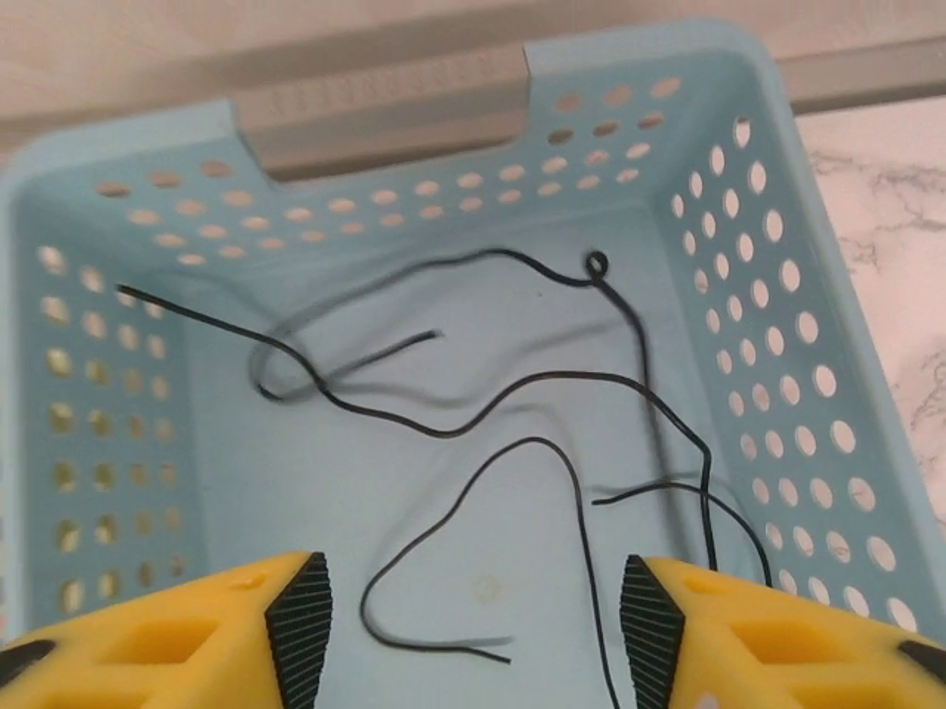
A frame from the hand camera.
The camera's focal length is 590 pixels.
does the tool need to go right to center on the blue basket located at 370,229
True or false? false
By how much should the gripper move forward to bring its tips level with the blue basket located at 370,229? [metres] Something like 0.145m.
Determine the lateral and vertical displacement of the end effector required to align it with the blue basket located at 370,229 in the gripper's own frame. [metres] Shift 0.039m left and 0.022m up.
